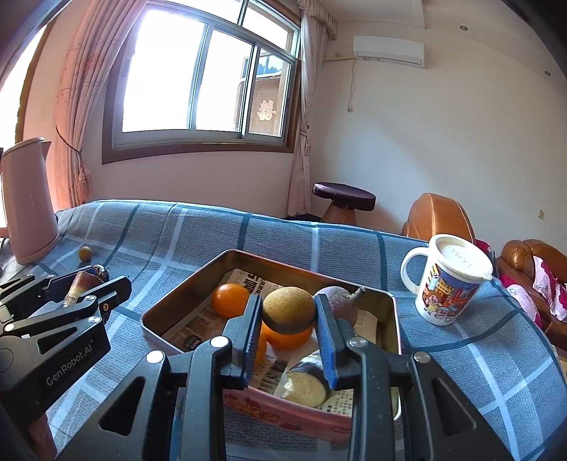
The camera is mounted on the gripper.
To list the cartoon mug ahead of the brown round fruit near (290, 307) when naming things across the image from one edge to the other, which edge, left or right, do you begin at? right
Suppose the brown round fruit near (290, 307) is moved to where the cartoon mug now sits. Which way does it go in the image, left or right? right
If the brown round fruit near (290, 307) were picked up and set down right beside the cartoon mug, would it have moved mostly away from the camera or toward the camera? away from the camera
If a second camera were placed far out along the first camera's view direction, facing back at it, which object would it see as closer, the brown round fruit near (290, 307) or the cartoon mug? the cartoon mug
